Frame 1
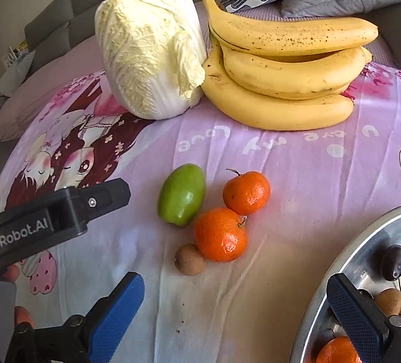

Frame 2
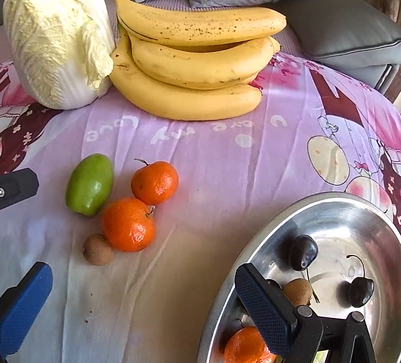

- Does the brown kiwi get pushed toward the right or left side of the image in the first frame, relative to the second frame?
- Right
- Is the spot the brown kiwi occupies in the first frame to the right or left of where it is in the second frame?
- Right
